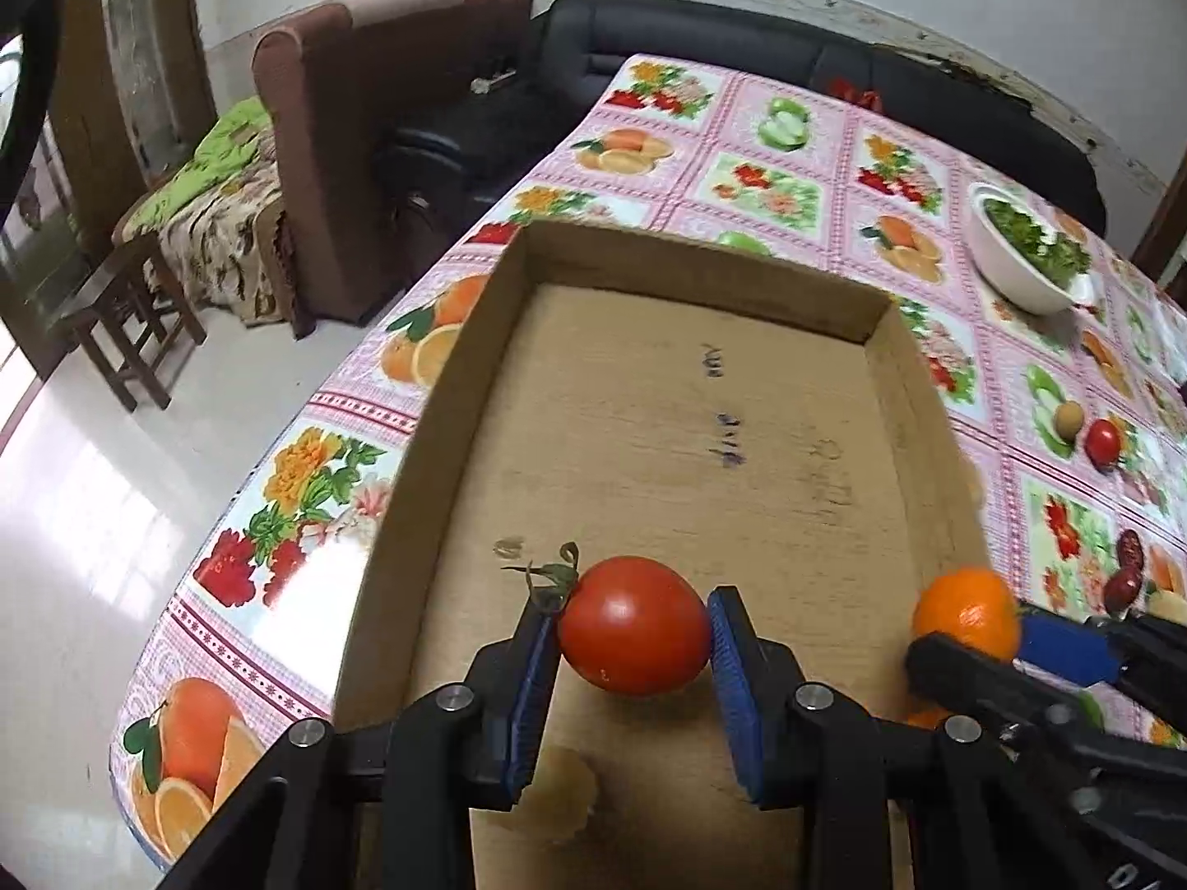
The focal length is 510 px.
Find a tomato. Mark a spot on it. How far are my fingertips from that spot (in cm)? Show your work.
Where the fingertips would meet: at (631, 602), depth ~ 13.1 cm
Tomato: at (636, 625), depth ~ 9.9 cm
Forward = object depth - fingertip depth = 9.9 - 13.1 = -3.2 cm
Right of the fingertips ~ 0.1 cm
Down from the fingertips ~ -0.3 cm
Distance = sqrt(forward**2 + right**2 + down**2) = sqrt((-3.2)**2 + 0.1**2 + (-0.3)**2) = 3.2 cm
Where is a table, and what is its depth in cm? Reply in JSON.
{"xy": [247, 507], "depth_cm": 17.1}
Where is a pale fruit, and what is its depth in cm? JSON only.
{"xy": [568, 787], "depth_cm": 11.1}
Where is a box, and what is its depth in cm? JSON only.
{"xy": [682, 442], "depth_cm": 20.8}
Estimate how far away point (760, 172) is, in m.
0.364
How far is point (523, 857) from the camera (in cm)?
11.8
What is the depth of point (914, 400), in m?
0.217
